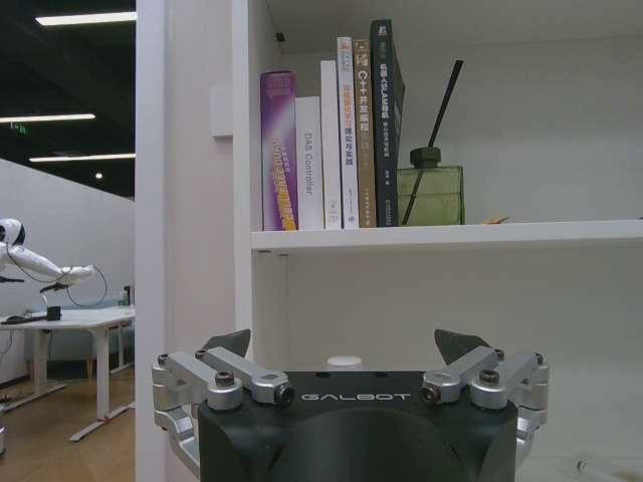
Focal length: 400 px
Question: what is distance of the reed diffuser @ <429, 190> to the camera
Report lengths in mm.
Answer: 518 millimetres.

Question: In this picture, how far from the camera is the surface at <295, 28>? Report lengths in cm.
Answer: 60.1 centimetres.

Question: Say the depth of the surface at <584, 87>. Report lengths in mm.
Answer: 635 millimetres.

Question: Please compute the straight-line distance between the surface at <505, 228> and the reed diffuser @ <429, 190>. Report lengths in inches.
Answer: 5.4 inches.

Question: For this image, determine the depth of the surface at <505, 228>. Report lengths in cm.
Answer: 40.0 centimetres.

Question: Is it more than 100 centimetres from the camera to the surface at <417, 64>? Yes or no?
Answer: No.

